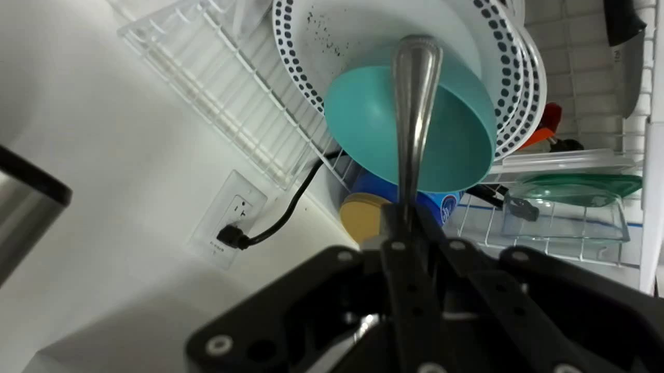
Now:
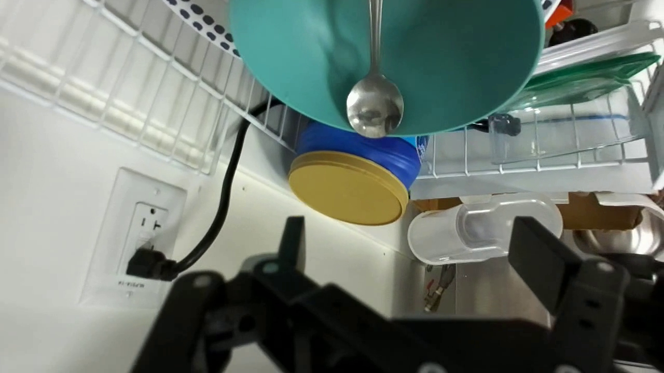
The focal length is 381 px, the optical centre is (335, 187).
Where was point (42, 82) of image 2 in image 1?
[210, 109]
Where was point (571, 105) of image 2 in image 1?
[585, 209]
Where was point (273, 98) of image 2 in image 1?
[343, 150]
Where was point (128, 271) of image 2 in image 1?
[218, 237]
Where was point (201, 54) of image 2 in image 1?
[303, 110]
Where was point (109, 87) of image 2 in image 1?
[243, 120]
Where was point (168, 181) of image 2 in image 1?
[258, 187]
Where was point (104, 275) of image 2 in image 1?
[204, 234]
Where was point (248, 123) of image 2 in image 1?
[321, 163]
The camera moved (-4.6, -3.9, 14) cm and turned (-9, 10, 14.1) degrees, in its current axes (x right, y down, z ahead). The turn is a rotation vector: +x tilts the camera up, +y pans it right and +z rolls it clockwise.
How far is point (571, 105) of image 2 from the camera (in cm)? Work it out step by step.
In image 1: (585, 209)
Lens distortion: small
Without the rotation = (585, 209) rotated by (9, -10, -14.1) degrees = (493, 101)
Disparity in x = 493 - 571 = -78 px
Pixels from centre = 493 - 335 = 158 px
Depth = (focal length * move right - pixels from centre * move ahead) / disparity = (381 * (-4.6) - 158 * 14) / (-78) = (-1752.6 - 2212) / (-78) = -3964.6 / (-78) = 50.8 cm
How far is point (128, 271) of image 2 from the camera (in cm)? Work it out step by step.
In image 1: (218, 237)
Lens distortion: small
Without the rotation = (218, 237) rotated by (9, -10, -14.1) degrees = (153, 216)
Disparity in y = 216 - 271 = -55 px
Pixels from centre = 216 - 187 = 29 px
Depth = (focal length * move down - pixels from centre * move ahead) / disparity = (381 * (-3.9) - 29 * 14) / (-55) = (-1485.9 - 406) / (-55) = -1891.9 / (-55) = 34.4 cm
